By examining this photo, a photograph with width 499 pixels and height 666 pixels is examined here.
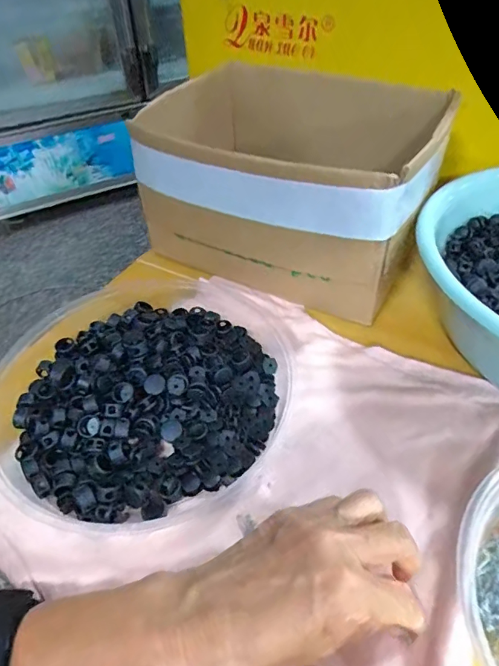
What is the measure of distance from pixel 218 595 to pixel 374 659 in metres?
0.10

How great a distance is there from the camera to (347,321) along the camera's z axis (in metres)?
0.44

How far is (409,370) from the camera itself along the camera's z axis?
0.38 m

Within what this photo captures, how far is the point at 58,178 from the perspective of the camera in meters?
1.37

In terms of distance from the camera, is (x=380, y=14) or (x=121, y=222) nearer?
(x=380, y=14)

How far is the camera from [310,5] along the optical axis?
1.829 feet

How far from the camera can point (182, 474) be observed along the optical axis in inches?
12.58

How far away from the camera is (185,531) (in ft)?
0.98

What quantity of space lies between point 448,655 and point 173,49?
5.222 feet

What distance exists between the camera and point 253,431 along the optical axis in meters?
0.34

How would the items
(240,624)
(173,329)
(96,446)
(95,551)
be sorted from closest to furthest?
(240,624) → (95,551) → (96,446) → (173,329)

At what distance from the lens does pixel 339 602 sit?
0.21 metres

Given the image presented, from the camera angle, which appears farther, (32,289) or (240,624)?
(32,289)

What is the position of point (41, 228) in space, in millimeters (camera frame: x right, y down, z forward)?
(-686, -346, 1482)

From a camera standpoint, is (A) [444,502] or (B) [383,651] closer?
(B) [383,651]

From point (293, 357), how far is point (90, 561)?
0.22 meters

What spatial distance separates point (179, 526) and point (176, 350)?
5.32 inches

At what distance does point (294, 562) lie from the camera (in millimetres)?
216

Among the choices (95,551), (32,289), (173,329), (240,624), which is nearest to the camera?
(240,624)

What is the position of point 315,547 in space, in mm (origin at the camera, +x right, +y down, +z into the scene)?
(32, 103, 217)

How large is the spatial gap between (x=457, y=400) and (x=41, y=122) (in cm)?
130.7

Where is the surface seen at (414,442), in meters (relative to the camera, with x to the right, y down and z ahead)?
(0.125, 0.083, 0.341)

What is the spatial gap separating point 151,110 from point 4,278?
1.02 m
